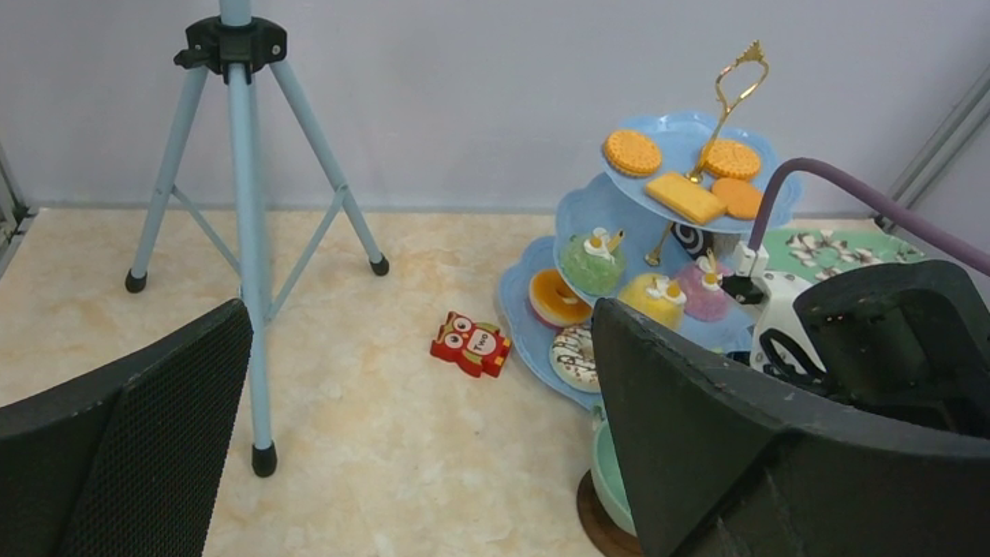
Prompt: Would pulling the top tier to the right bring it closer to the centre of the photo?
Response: No

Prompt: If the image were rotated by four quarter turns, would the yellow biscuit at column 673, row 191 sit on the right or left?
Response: Right

